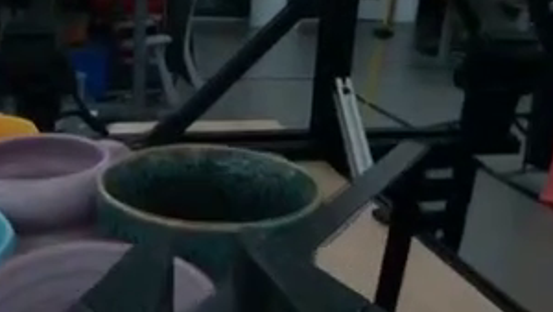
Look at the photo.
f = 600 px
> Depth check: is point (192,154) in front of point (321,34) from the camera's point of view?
Yes.
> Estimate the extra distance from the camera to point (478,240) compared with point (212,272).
2377mm farther.
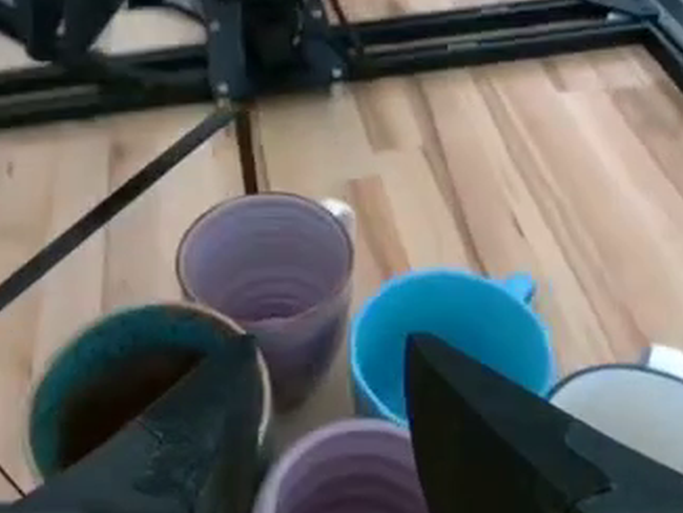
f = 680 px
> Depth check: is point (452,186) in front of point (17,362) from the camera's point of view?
No.
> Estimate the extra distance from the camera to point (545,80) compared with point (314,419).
278mm farther.
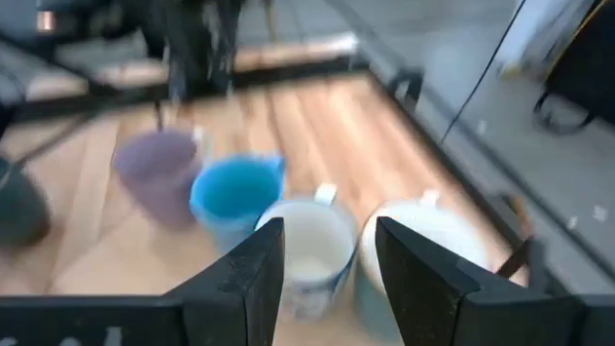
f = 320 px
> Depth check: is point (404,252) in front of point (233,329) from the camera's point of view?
No.
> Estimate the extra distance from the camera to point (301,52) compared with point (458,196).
293mm farther.
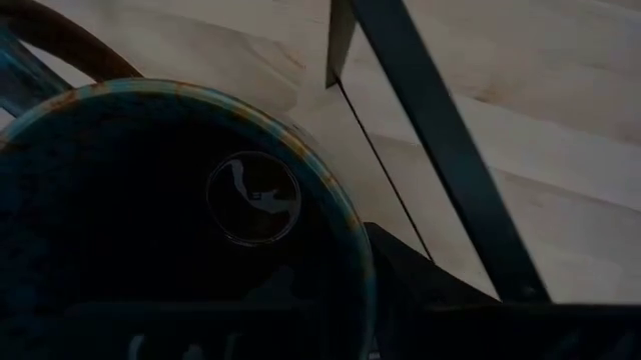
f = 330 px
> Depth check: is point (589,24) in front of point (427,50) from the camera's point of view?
No.
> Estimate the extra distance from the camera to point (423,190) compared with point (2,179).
170mm farther.
